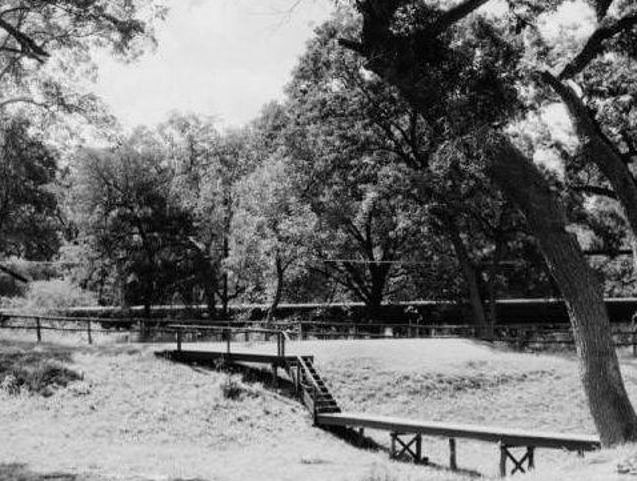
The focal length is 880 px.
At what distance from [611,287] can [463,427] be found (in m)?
47.2

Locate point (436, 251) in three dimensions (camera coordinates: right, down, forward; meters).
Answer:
(6.18, 0.56, 45.99)

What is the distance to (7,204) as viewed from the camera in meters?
44.1

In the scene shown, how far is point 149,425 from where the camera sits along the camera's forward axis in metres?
24.3

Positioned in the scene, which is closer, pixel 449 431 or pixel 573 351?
pixel 449 431

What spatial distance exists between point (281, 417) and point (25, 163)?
939 inches

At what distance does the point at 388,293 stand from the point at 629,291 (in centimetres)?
2518

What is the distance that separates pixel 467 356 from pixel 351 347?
14.2 feet

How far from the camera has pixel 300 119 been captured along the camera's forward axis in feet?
139

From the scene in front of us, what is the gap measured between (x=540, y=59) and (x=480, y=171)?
6318 mm

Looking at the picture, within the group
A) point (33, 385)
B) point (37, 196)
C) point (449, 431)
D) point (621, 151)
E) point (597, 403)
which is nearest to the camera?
point (597, 403)

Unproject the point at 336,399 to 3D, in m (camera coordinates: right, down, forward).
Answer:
(0.59, 5.11, 28.58)

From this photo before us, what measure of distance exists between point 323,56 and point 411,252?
14.3 metres

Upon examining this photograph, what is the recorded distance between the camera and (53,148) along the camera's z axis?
43.6 meters

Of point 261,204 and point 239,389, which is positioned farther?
point 261,204

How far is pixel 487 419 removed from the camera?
28214 mm

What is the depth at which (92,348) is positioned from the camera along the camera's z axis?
101 feet

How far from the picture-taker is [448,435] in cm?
2192

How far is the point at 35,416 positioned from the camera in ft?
78.5

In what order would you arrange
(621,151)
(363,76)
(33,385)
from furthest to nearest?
(363,76) > (621,151) > (33,385)

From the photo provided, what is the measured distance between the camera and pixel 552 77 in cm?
1713

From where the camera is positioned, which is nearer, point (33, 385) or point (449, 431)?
point (449, 431)

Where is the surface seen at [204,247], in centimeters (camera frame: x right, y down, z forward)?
(-639, 37, 5008)
